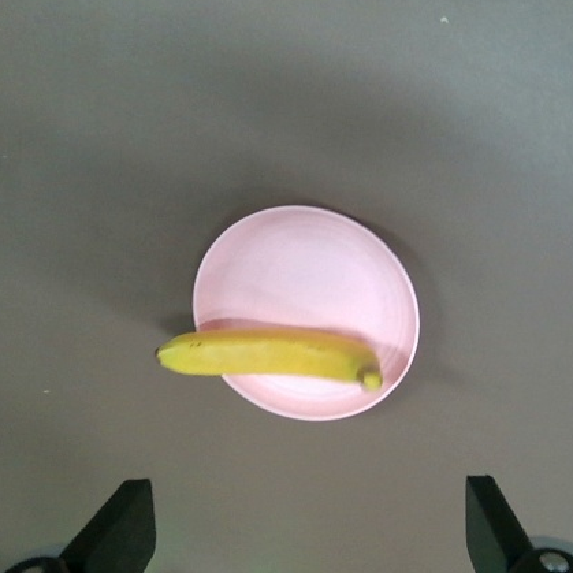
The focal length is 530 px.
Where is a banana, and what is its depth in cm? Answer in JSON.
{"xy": [289, 352], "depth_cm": 43.8}
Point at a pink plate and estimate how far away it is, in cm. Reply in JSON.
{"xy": [297, 267], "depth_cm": 44.7}
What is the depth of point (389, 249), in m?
0.415
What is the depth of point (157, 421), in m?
0.544
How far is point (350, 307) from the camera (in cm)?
45.1
